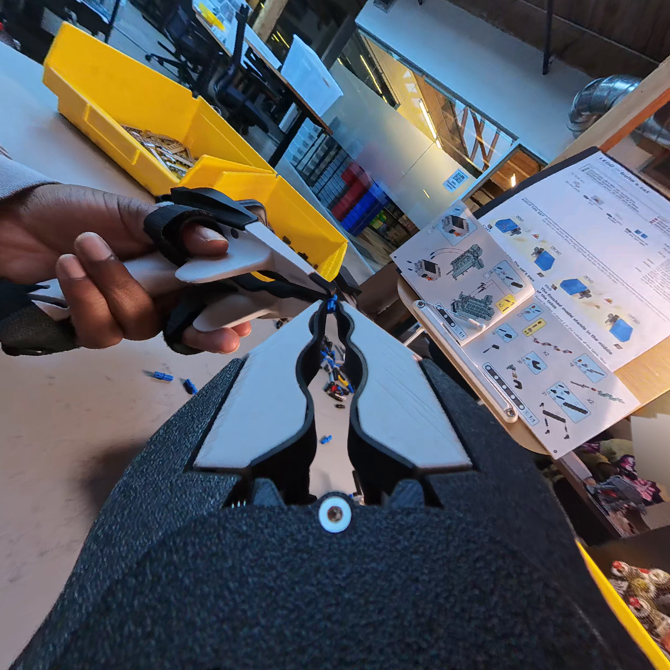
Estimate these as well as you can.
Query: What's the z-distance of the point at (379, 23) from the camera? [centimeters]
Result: It's 459.8 centimeters away.
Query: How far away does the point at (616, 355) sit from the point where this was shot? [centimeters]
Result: 36.8 centimeters from the camera.
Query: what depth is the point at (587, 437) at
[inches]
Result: I'd estimate 14.0 inches.
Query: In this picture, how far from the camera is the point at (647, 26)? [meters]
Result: Somewhere near 2.592 meters.
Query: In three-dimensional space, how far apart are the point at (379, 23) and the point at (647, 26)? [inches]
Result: About 145.9 inches.
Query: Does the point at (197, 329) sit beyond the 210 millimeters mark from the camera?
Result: No
